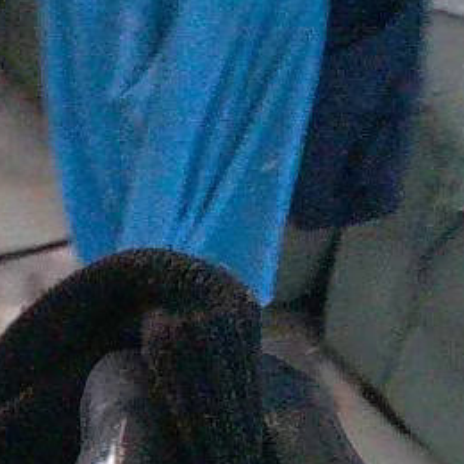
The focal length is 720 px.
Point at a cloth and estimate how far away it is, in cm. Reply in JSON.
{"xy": [186, 20], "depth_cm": 81.7}
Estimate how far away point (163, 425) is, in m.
0.06
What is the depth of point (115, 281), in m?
0.09
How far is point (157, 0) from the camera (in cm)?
82.8
